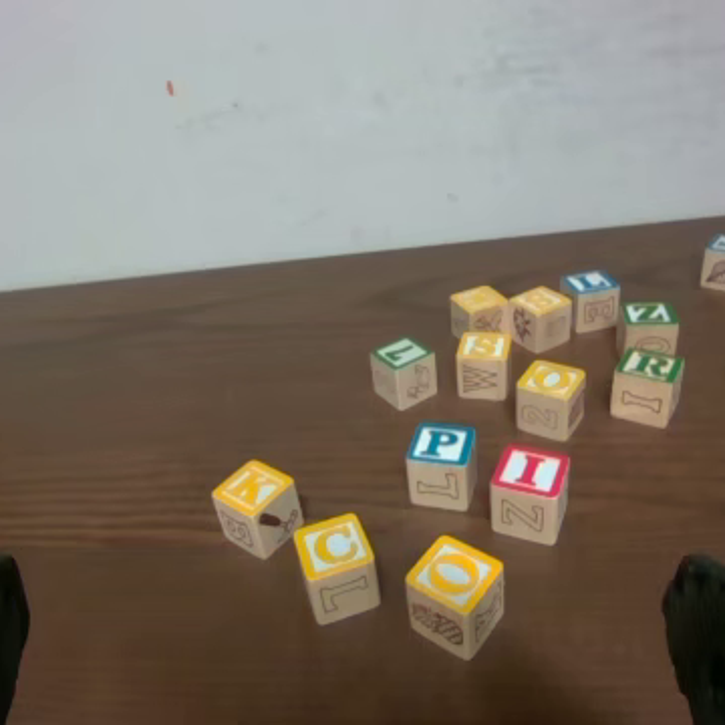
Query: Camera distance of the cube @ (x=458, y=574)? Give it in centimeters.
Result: Approximately 25.8 cm.
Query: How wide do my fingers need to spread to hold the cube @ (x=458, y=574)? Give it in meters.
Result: I'd estimate 0.041 m.
